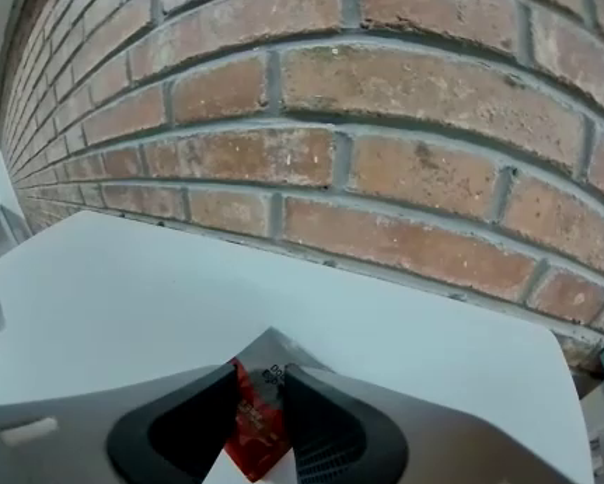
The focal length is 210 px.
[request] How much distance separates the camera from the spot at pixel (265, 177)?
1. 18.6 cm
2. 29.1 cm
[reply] 1.
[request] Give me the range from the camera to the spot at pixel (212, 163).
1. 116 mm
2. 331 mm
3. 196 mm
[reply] 3.
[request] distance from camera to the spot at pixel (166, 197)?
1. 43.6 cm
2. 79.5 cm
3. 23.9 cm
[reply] 3.
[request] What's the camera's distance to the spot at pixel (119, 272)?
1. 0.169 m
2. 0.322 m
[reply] 1.
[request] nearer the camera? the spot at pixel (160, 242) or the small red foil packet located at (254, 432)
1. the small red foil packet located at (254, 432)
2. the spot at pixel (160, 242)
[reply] 1.
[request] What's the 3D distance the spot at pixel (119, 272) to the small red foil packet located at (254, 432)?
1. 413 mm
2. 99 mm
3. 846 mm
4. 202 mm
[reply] 4.
